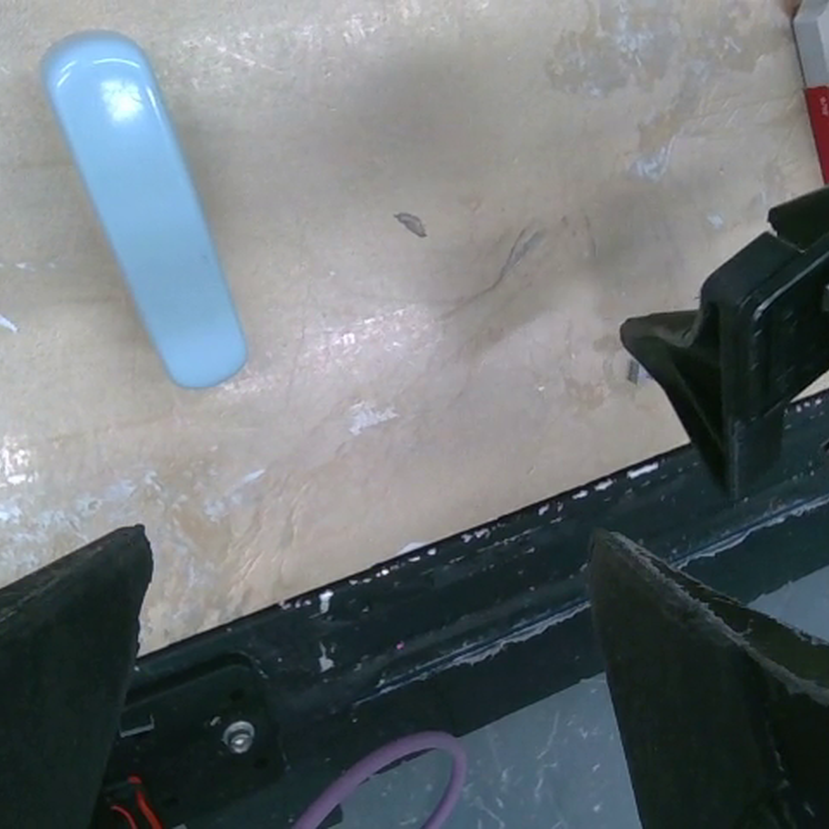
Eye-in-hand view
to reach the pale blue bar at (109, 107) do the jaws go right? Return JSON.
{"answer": false}
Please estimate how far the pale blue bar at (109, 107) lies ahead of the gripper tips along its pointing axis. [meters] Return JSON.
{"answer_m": 0.104}
